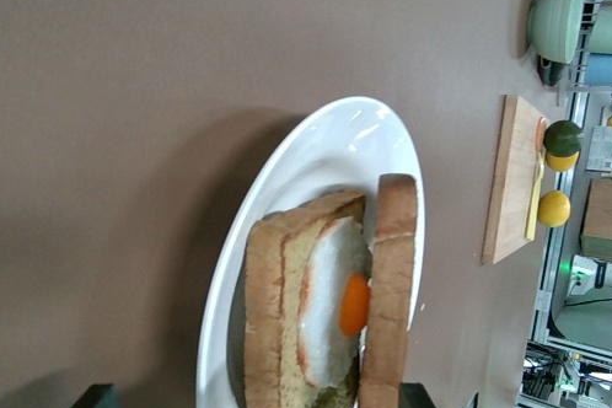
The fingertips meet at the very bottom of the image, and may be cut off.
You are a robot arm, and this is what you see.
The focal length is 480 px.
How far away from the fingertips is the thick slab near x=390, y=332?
0.072 metres

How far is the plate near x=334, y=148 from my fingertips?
0.133 metres

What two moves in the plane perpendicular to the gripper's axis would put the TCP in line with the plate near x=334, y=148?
right 0.034 metres; up 0.088 metres

